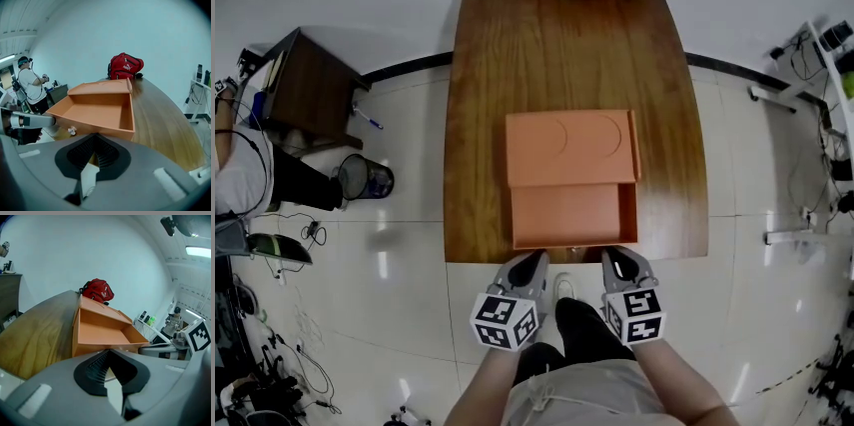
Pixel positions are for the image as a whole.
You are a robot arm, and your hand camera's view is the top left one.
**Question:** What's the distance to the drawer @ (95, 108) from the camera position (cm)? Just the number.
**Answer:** 20.5

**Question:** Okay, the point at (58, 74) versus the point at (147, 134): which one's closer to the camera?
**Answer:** point at (147, 134)

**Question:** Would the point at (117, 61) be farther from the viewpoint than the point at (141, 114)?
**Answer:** yes

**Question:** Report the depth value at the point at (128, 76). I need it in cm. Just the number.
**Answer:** 59.7

